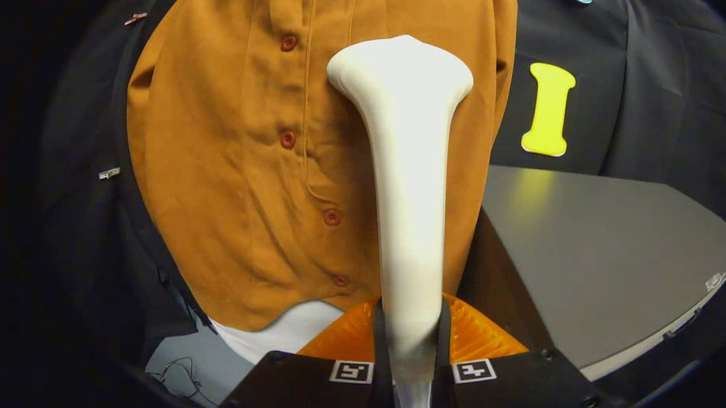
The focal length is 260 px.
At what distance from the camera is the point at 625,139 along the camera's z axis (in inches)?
19.17

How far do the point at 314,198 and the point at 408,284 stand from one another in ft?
0.43

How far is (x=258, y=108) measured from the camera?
197 mm

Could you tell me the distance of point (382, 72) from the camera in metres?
0.13

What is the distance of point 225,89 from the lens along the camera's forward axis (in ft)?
0.63

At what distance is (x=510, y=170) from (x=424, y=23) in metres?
0.24

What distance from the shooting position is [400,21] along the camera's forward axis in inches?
6.17

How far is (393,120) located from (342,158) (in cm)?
9.3

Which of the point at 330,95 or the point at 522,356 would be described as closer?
the point at 522,356

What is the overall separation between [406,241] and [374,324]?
4.8 centimetres

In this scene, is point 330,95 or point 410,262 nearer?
point 410,262

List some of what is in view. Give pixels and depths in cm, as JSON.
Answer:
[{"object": "white steamer", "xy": [408, 193], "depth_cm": 11.3}]

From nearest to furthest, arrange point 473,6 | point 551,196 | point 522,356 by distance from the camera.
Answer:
point 522,356, point 473,6, point 551,196

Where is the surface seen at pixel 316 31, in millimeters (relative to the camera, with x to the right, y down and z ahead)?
(-49, -161, 166)

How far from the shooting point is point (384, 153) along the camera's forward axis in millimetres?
119

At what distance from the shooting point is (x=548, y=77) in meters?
0.48

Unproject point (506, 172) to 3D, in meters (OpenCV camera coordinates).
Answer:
(0.183, -0.045, 0.292)

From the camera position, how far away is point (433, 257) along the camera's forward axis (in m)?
0.11
